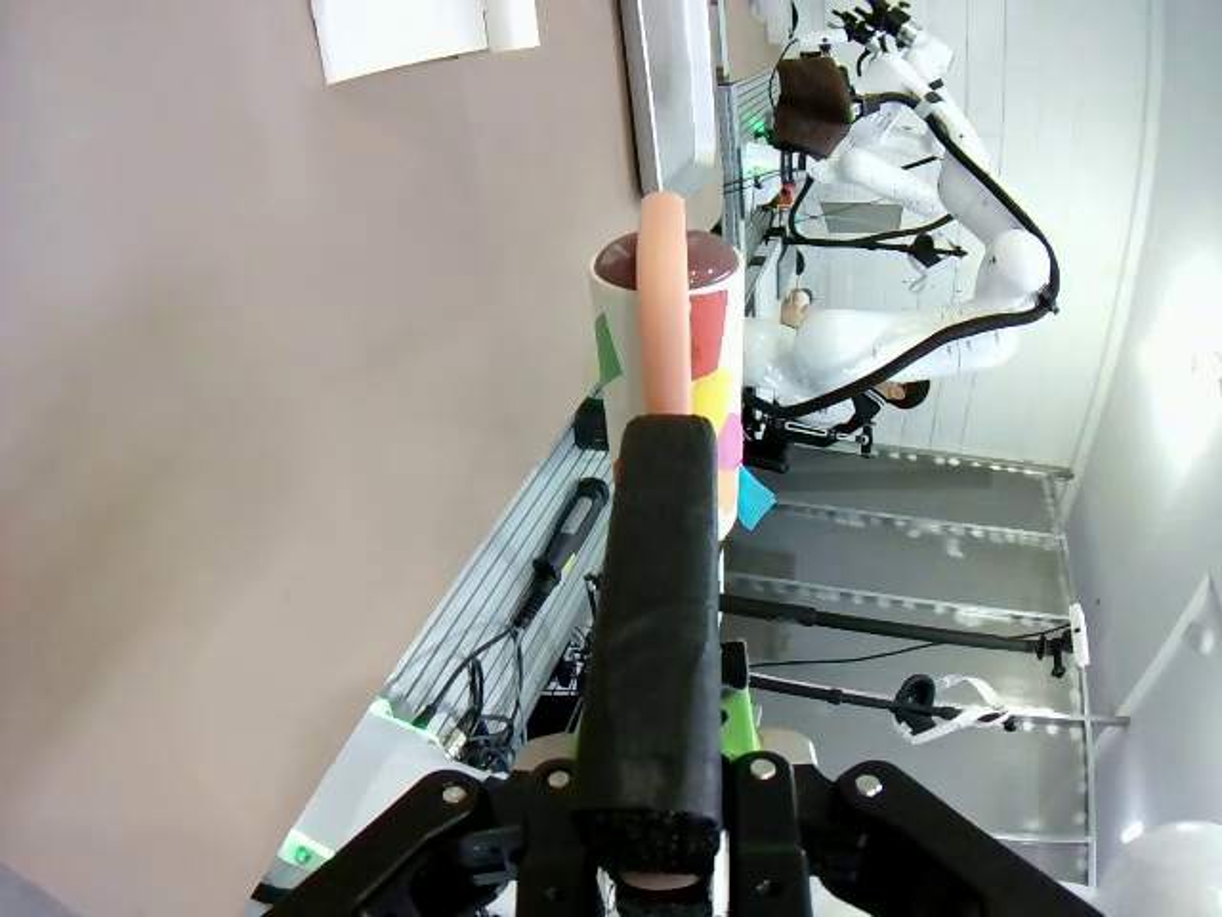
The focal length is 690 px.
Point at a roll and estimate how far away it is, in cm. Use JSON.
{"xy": [671, 314], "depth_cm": 14.4}
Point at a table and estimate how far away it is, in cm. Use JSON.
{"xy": [287, 383], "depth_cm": 31.2}
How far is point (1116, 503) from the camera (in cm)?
305.1
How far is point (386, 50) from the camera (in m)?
0.291
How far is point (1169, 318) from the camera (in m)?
2.571
